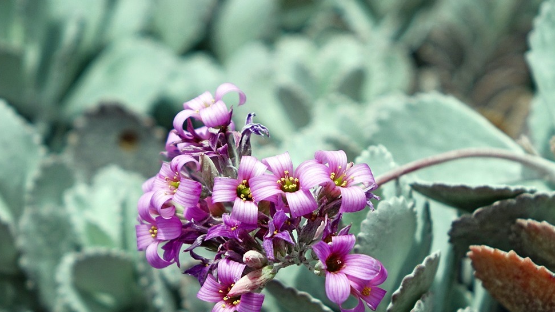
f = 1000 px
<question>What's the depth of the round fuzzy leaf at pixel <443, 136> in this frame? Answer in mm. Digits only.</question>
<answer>293</answer>
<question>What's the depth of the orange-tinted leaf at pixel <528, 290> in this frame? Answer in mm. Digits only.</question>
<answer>244</answer>
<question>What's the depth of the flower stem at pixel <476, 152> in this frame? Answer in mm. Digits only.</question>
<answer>261</answer>
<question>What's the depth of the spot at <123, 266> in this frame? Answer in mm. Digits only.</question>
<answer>307</answer>
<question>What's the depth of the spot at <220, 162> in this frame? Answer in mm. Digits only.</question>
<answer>234</answer>
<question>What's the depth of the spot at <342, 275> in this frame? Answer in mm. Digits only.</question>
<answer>220</answer>
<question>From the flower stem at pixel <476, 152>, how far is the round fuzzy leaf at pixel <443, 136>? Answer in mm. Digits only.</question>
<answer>33</answer>
